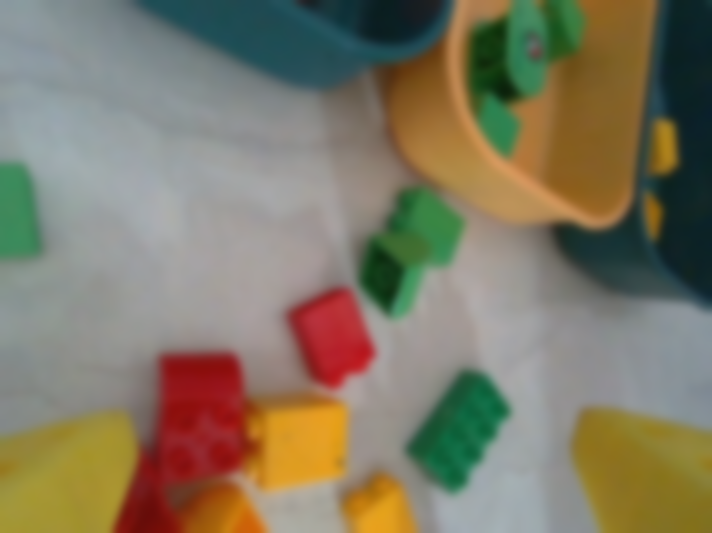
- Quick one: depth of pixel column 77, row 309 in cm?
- Approximately 16.9 cm
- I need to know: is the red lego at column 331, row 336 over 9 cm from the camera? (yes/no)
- Yes
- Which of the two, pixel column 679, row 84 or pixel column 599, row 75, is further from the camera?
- Pixel column 679, row 84
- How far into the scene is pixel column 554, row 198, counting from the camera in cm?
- Approximately 22.4 cm
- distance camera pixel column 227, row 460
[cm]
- Approximately 17.3 cm
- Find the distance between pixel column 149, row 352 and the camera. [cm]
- Approximately 18.1 cm
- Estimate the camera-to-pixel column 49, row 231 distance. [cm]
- Approximately 16.5 cm
